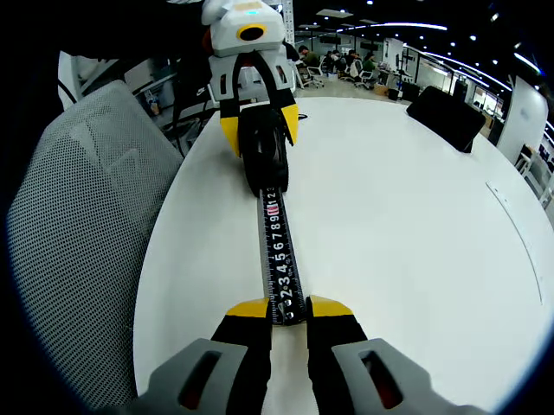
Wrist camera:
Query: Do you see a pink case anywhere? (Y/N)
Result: N
Query: Locate the blade and estimate the distance from the camera (centimeters). Don't guess: give 'missing' if it isn't shown.
Result: (277,246), 14 centimeters
Query: Measure the straight-line distance from the spot at (178,296) to the spot at (157,339). Measure in centimeters. Answer in a sentence.
Result: The spot at (178,296) and the spot at (157,339) sit about 5 centimeters from each other.
